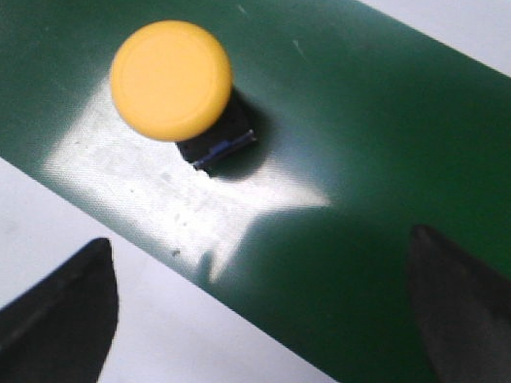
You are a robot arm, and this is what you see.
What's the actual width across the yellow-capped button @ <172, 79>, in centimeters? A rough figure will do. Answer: 4
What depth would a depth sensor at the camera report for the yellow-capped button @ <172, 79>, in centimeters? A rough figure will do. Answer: 15
